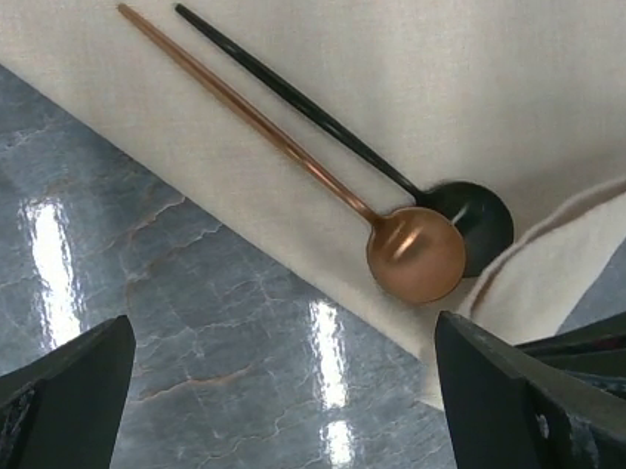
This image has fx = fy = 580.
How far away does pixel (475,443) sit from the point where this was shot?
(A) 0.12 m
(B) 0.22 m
A
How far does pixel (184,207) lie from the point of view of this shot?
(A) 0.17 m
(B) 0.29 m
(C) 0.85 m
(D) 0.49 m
B
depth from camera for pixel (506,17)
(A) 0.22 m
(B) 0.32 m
B
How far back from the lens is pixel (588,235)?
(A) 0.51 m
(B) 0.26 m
B
